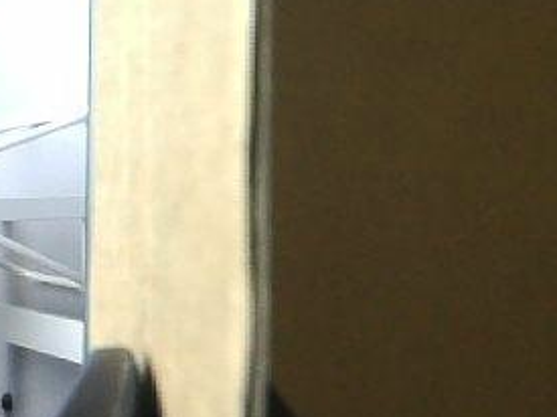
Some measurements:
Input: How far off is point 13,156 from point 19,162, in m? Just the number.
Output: 0.04
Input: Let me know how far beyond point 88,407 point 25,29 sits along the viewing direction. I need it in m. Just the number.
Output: 2.51
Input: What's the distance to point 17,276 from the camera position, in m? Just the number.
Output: 2.49
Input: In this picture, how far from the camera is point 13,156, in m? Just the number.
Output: 2.58
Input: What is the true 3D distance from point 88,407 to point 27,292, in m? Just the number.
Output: 2.44
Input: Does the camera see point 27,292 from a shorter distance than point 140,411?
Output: No.
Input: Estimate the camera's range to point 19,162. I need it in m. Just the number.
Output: 2.55
